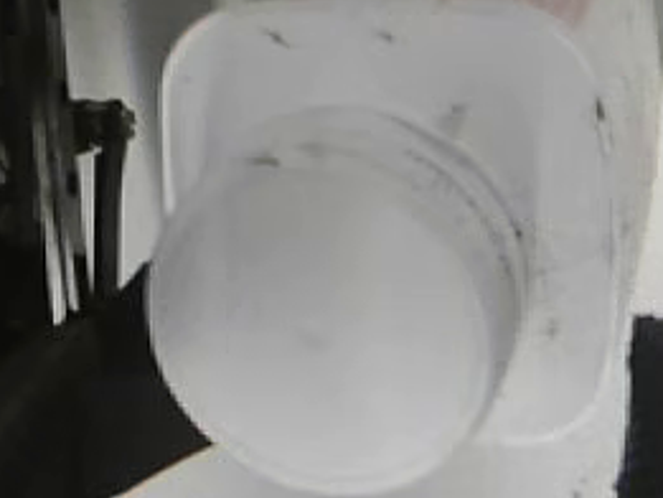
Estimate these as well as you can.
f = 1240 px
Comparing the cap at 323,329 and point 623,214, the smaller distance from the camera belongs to the cap at 323,329.
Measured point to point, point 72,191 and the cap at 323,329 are 9.6 centimeters apart.
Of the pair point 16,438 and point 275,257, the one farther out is point 275,257.
